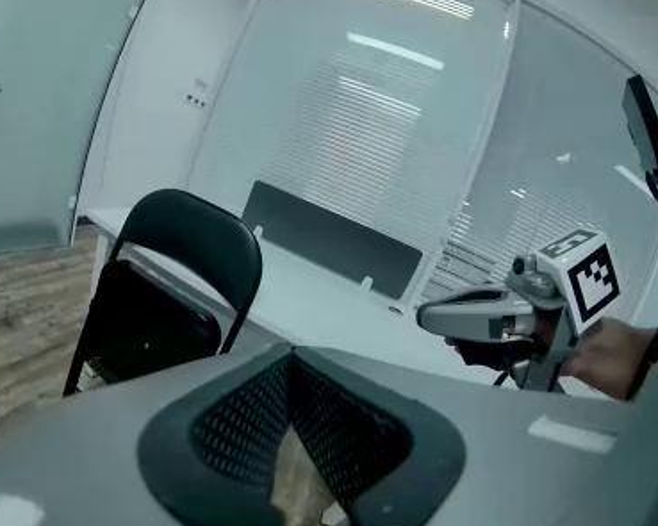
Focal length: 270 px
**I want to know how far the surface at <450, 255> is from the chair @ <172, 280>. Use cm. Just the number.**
107

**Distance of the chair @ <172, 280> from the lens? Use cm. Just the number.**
68

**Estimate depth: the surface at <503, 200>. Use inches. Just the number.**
42

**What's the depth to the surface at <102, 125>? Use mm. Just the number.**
1465

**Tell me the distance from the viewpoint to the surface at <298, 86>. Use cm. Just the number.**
104

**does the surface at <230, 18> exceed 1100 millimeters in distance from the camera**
yes

